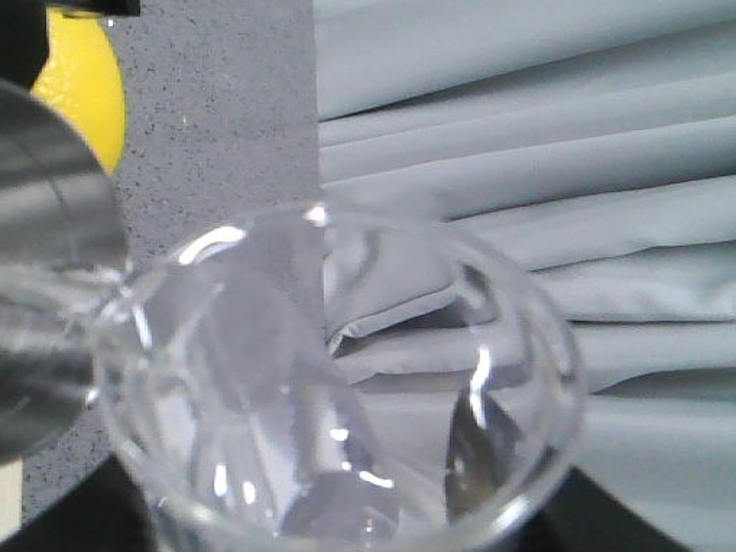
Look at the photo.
[request] Compare the depth of the spot at pixel (x=544, y=239) and the spot at pixel (x=473, y=513); which is closer to the camera?
[reply] spot at pixel (x=473, y=513)
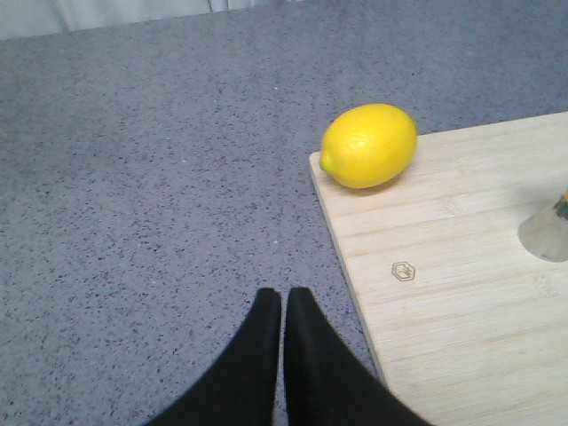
[request] Compare the depth of the spot at pixel (x=550, y=288) and the spot at pixel (x=402, y=31); which is closer to the camera?
[reply] spot at pixel (x=550, y=288)
